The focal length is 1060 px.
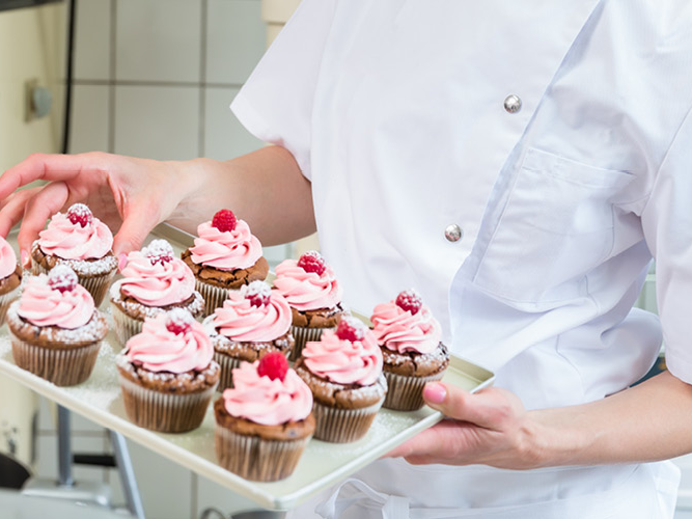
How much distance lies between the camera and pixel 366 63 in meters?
1.14

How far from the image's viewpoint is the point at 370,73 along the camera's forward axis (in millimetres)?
1130

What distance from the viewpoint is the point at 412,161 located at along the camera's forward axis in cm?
108

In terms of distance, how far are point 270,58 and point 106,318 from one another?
0.37 metres

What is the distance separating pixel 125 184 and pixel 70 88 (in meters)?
0.94

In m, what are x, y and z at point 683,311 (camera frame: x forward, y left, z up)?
(0.97, -0.31, -0.05)

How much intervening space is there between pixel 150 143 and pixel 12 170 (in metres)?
1.14

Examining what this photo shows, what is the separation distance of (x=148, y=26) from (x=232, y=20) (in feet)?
0.55

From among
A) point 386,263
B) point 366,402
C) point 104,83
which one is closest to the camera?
point 366,402

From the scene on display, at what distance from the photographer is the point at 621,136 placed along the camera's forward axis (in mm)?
984

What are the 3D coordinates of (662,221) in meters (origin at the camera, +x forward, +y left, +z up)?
(0.96, -0.28, 0.03)

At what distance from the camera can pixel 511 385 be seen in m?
1.07

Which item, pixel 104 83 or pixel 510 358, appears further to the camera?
pixel 104 83

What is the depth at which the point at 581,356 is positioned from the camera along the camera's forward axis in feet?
3.53

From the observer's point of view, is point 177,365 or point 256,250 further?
point 256,250

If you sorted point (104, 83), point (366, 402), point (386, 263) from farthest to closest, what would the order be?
point (104, 83), point (386, 263), point (366, 402)

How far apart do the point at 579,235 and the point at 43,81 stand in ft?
3.90

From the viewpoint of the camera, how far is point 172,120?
7.16 ft

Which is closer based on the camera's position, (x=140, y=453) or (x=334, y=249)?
(x=334, y=249)

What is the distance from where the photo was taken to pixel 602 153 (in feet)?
3.27

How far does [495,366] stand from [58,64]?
4.16 ft

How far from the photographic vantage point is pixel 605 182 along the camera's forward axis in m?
1.00

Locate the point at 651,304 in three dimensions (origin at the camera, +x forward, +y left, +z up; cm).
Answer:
(220, -63, -9)
